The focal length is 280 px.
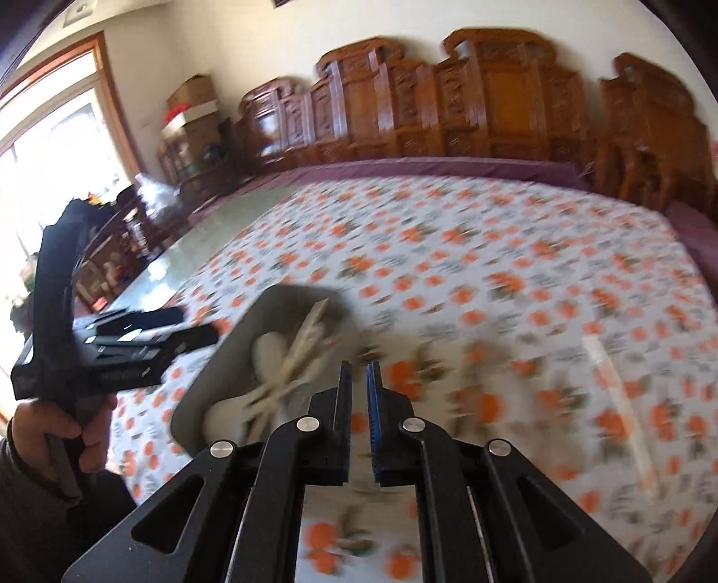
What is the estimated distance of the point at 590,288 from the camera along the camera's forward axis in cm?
25.3

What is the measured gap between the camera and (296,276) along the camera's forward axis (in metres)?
0.414

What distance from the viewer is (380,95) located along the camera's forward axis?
1.068 meters

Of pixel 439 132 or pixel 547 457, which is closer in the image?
pixel 547 457

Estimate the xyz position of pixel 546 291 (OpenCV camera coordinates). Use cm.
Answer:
(22.4, -1.4, 27.2)

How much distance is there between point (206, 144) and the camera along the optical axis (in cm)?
153.2

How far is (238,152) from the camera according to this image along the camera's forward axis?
171.8 centimetres

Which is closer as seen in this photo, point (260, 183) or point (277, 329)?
point (277, 329)

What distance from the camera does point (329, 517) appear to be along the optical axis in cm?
16.5

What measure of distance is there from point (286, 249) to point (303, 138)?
1282mm

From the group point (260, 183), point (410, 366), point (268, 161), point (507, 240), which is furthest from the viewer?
point (268, 161)

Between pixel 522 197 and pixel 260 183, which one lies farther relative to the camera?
pixel 260 183

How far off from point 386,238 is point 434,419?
30.0 centimetres

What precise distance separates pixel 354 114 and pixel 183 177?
1.265m

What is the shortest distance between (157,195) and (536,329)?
2.186 m

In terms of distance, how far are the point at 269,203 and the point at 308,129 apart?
0.946 meters

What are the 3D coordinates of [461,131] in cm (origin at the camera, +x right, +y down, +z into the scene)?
(45.8, -75.5, 98.6)

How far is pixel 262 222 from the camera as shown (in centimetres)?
63.9

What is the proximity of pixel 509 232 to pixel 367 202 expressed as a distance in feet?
0.995

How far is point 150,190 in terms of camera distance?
1474 millimetres

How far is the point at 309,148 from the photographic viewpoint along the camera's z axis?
1423mm

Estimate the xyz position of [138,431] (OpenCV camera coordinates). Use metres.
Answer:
(-0.295, 0.174, 0.254)

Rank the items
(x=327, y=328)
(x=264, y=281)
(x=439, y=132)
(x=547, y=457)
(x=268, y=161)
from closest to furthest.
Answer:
(x=547, y=457)
(x=327, y=328)
(x=264, y=281)
(x=439, y=132)
(x=268, y=161)
